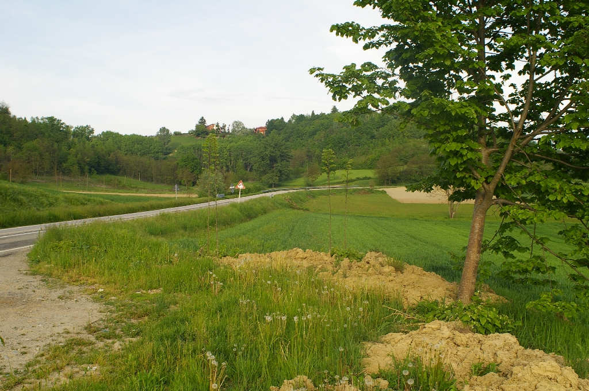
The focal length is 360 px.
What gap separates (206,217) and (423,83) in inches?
801

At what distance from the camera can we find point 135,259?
1030 centimetres

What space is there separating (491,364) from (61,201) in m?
36.7

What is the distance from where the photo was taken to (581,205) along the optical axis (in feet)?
18.9

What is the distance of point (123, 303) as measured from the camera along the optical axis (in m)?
7.20

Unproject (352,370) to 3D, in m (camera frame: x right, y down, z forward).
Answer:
(0.69, 2.09, 4.29)

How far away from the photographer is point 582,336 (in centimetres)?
544

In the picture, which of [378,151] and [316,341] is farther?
[378,151]

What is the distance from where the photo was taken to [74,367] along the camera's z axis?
4.55m

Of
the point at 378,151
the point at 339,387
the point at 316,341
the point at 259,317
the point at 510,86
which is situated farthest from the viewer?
the point at 378,151

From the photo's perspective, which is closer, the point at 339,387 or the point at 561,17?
the point at 339,387

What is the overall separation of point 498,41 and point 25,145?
3689 inches

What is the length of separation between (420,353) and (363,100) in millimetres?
4003

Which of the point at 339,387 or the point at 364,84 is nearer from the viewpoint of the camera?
the point at 339,387

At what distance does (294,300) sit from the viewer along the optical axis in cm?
645

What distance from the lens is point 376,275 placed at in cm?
888

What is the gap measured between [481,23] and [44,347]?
896 cm

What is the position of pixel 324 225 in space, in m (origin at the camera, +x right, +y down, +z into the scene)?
(2.43, 2.40, 28.83)

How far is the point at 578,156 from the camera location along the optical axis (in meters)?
6.17

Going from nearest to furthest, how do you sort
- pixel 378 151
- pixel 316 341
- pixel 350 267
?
pixel 316 341 → pixel 350 267 → pixel 378 151

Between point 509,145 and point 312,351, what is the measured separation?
4.65 meters

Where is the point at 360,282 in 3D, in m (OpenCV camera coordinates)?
(1.46, 1.92, 7.89)

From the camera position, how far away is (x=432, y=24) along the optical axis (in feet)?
18.5
